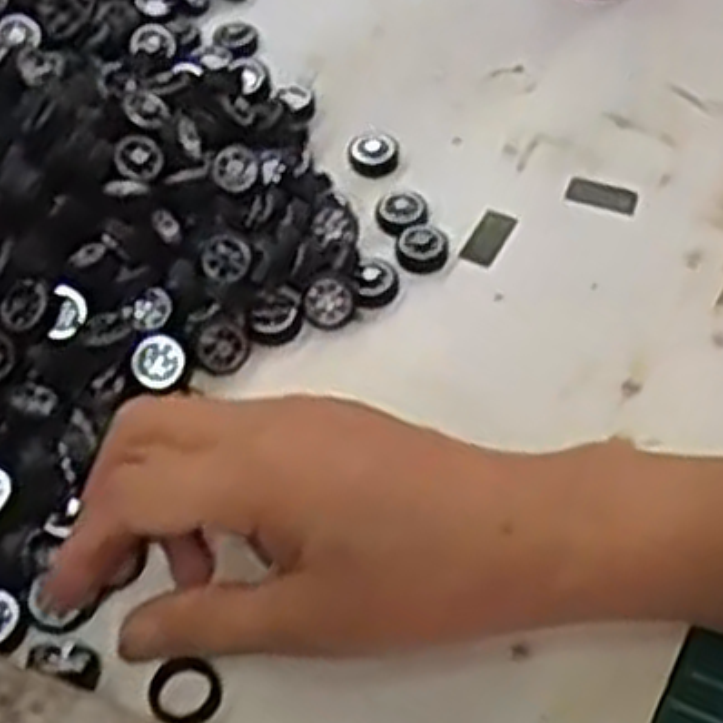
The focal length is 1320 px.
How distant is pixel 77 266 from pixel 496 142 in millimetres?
177

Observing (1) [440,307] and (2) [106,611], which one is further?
(1) [440,307]

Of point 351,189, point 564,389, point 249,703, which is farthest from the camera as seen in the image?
point 351,189

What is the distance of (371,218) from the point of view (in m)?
0.504

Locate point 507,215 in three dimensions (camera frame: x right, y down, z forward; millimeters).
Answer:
(56, -56, 504)

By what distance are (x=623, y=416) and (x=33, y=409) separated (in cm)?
19.5

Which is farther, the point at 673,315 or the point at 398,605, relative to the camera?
the point at 673,315

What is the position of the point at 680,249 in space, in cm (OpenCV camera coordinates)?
(12.0, -4.2, 48.9)

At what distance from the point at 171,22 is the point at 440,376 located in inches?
8.85

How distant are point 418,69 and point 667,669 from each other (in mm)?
283

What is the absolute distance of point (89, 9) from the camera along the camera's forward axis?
1.814 ft

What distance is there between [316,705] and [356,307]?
14.4 cm

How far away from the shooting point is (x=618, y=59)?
0.555 m

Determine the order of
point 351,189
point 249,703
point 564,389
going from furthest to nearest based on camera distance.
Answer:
point 351,189 > point 564,389 > point 249,703

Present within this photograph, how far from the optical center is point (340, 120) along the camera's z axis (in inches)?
21.09

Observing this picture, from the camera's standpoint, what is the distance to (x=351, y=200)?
508 millimetres

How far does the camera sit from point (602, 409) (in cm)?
44.9

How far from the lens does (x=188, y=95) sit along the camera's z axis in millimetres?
496

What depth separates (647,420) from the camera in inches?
17.47

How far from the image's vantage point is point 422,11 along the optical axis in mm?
582

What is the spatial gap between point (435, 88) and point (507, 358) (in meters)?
0.146

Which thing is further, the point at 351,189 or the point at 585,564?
the point at 351,189

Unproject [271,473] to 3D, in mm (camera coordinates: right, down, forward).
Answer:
(-23, 29, 355)
